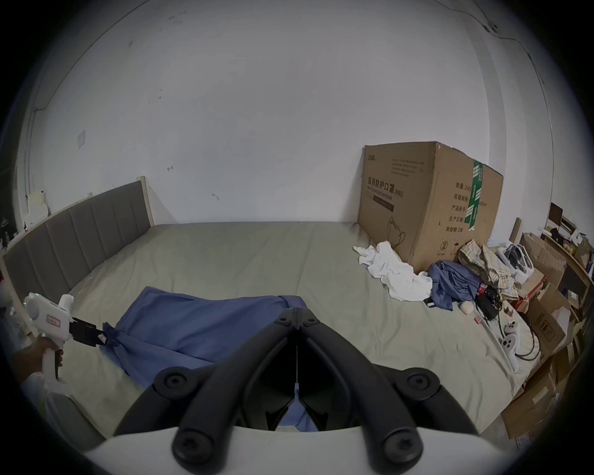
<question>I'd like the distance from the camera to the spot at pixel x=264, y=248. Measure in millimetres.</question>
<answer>about 761 millimetres</answer>
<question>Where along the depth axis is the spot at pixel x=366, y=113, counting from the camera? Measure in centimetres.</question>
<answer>about 83.2 centimetres</answer>
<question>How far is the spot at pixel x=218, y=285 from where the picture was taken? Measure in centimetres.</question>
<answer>about 52.6 centimetres</answer>
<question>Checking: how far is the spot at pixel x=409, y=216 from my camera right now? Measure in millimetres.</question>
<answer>about 566 millimetres</answer>
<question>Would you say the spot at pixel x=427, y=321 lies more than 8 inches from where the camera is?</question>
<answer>yep</answer>
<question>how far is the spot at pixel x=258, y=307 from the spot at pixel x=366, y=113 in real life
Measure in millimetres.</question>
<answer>about 1136 millimetres</answer>
